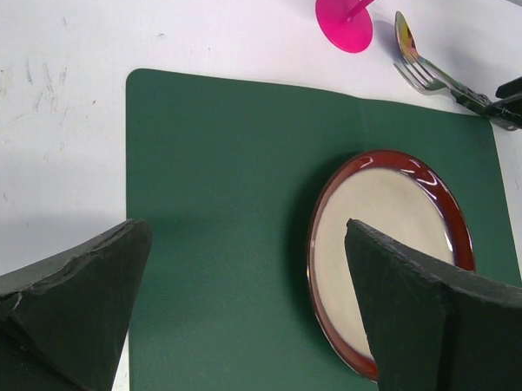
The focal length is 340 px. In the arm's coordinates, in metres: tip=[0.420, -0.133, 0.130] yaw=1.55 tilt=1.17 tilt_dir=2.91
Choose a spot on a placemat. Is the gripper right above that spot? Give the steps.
Placemat: at (231, 159)
Going straight down, the gripper lands at: (181, 244)
Offset right in the image ~ 0.037 m
Offset up in the image ~ 0.068 m
Image right, in the arm's axes = (cos(yaw), sin(yaw)) = (cos(1.55), sin(1.55)) = (0.021, 1.000)
Image up, in the arm's axes = (-sin(yaw), cos(yaw)) = (-1.000, 0.021)
Move = offset right * image right + offset up * image up = 0.037 * (0.021, 1.000) + 0.068 * (-1.000, 0.021) = (-0.067, 0.038) m
Goal = tip + move = (0.420, -0.133) + (-0.067, 0.038) = (0.353, -0.095) m
Length of the move = sqrt((-0.067)**2 + 0.038**2) = 0.077 m
Lined up (within 0.02 m)? 0.077 >= 0.02, so no
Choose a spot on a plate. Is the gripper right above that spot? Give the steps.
Plate: at (386, 189)
Going straight down, the gripper lands at: (181, 244)
Offset right in the image ~ 0.191 m
Offset up in the image ~ 0.057 m
Image right, in the arm's axes = (cos(yaw), sin(yaw)) = (cos(1.55), sin(1.55)) = (0.021, 1.000)
Image up, in the arm's axes = (-sin(yaw), cos(yaw)) = (-1.000, 0.021)
Move = offset right * image right + offset up * image up = 0.191 * (0.021, 1.000) + 0.057 * (-1.000, 0.021) = (-0.053, 0.192) m
Goal = tip + move = (0.420, -0.133) + (-0.053, 0.192) = (0.367, 0.059) m
Length of the move = sqrt((-0.053)**2 + 0.192**2) = 0.199 m
Lined up (within 0.02 m)? 0.199 >= 0.02, so no
